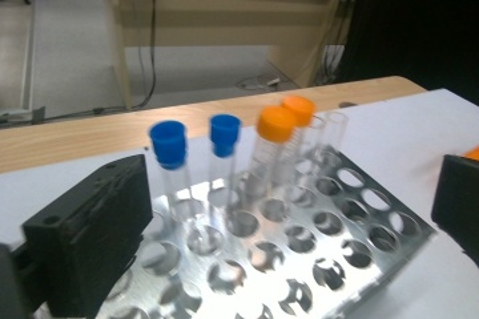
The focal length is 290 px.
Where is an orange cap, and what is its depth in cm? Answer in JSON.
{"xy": [277, 121], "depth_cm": 15.0}
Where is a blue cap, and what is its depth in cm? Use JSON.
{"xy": [224, 122], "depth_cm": 14.9}
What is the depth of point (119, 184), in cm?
7.2
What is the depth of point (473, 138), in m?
0.448
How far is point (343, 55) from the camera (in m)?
1.492
